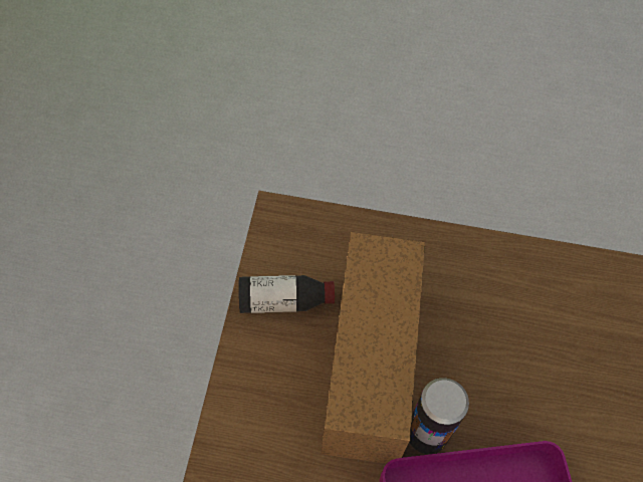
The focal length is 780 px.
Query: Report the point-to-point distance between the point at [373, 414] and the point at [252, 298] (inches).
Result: 9.2 in
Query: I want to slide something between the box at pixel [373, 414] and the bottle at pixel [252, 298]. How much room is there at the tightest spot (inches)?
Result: 0.3 in
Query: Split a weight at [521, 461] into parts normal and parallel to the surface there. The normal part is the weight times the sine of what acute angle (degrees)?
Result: 90 degrees
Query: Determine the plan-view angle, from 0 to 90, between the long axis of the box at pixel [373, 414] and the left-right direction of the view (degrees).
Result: 82 degrees
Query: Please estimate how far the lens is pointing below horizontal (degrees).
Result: 60 degrees
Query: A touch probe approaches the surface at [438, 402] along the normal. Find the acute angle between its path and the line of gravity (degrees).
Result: 0 degrees
